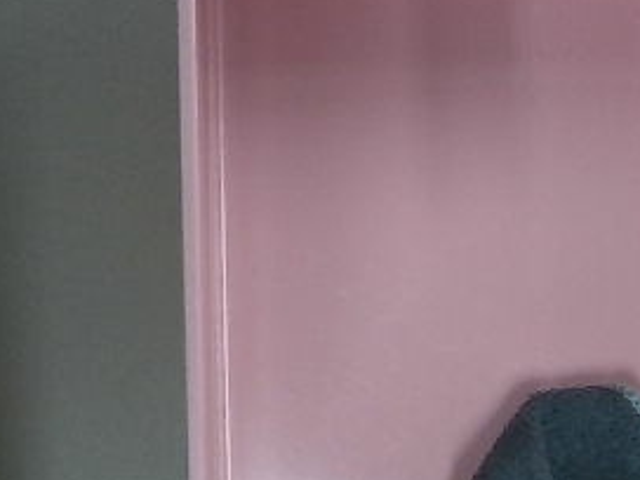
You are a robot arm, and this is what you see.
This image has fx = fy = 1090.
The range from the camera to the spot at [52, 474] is 369 millimetres.
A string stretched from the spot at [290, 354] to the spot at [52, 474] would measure 90 millimetres.
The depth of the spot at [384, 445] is 379 millimetres.
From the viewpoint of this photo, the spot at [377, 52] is 373 millimetres away.
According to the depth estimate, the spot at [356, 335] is 376 millimetres from the camera.
